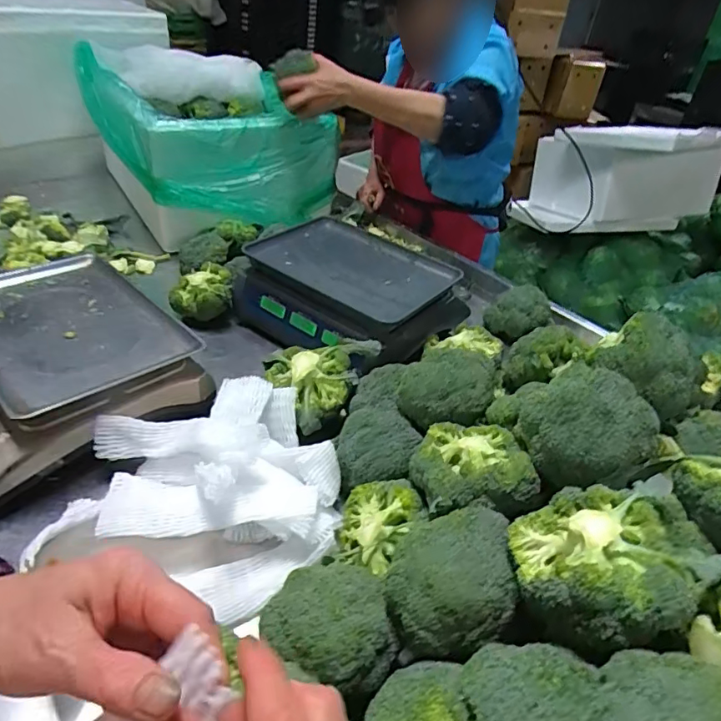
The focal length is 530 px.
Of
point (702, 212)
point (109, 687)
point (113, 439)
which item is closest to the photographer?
point (109, 687)

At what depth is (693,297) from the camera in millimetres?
1703

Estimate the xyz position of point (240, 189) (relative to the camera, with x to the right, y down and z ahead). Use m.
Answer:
(-0.251, -0.360, 1.103)

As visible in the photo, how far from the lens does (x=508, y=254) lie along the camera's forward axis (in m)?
2.07

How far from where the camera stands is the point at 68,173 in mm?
1337

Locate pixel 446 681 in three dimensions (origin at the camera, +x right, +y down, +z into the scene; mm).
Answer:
(67, 247, 405)

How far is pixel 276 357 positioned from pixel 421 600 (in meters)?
0.44

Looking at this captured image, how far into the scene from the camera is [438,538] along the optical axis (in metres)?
0.47

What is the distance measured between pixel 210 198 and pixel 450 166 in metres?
0.52

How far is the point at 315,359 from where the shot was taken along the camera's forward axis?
0.74 m

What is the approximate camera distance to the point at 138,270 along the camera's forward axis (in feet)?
3.41

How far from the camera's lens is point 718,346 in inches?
63.59

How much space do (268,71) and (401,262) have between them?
577mm

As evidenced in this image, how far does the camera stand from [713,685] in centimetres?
30.0

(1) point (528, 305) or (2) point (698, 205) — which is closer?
(1) point (528, 305)

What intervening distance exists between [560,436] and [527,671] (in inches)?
8.43

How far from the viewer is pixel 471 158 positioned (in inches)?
44.61

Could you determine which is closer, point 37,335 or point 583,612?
point 583,612

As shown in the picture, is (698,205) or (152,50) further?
(698,205)

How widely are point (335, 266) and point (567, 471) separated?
56.9cm

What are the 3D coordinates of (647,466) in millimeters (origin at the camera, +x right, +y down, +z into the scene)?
(267, 98, 490)

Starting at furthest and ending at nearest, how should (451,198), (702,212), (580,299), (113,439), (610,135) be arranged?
1. (702,212)
2. (580,299)
3. (610,135)
4. (451,198)
5. (113,439)

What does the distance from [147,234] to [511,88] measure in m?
0.85
